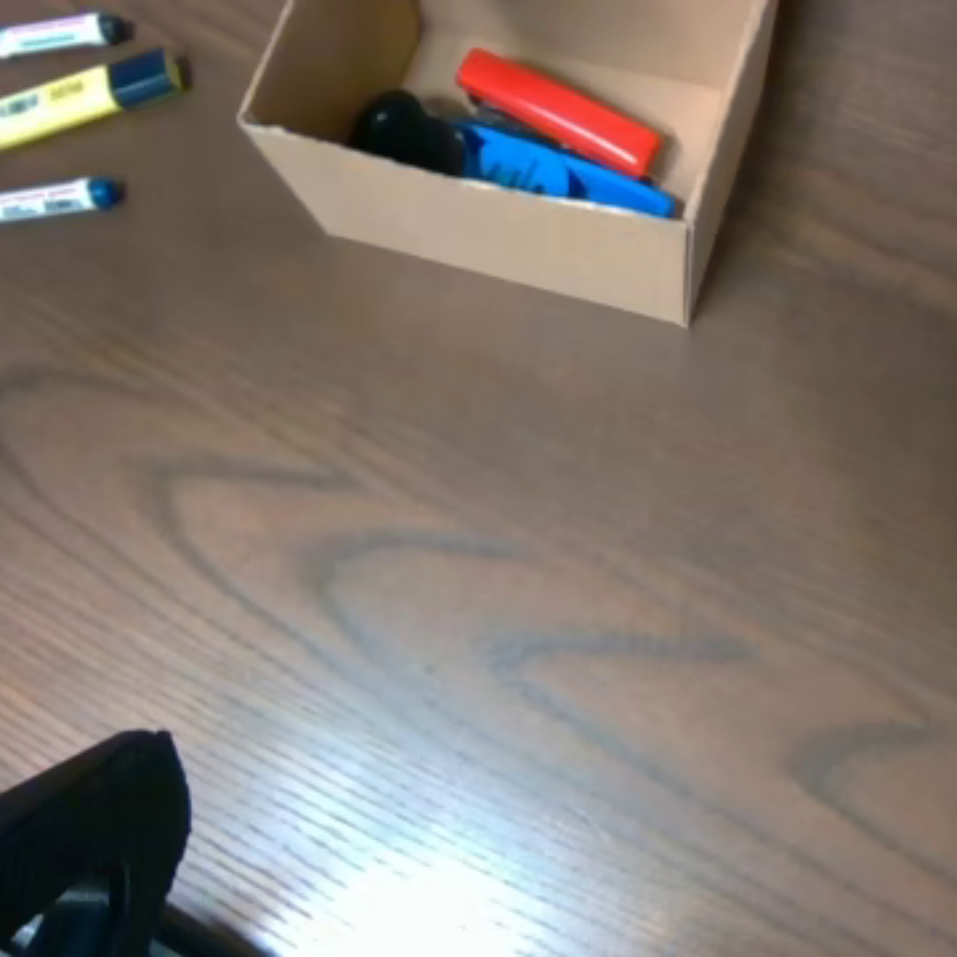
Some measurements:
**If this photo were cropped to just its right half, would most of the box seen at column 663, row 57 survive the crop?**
yes

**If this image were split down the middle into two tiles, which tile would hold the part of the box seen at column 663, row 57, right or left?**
right

